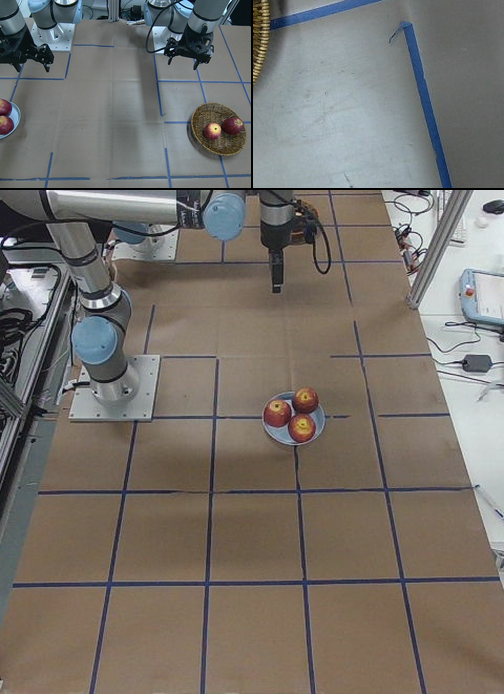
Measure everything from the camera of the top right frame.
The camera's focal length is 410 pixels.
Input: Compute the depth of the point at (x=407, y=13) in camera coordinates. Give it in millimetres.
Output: 414 mm, roughly.
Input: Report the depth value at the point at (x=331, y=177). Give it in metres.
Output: I'd say 0.449 m.
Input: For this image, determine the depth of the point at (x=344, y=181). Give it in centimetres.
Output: It's 44.9 cm away.
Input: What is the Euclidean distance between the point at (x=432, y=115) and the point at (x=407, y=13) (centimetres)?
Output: roughly 10.8 cm
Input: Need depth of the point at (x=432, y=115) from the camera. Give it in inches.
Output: Looks like 17.0 in.
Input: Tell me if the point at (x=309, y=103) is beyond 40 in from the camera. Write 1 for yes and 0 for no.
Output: 0
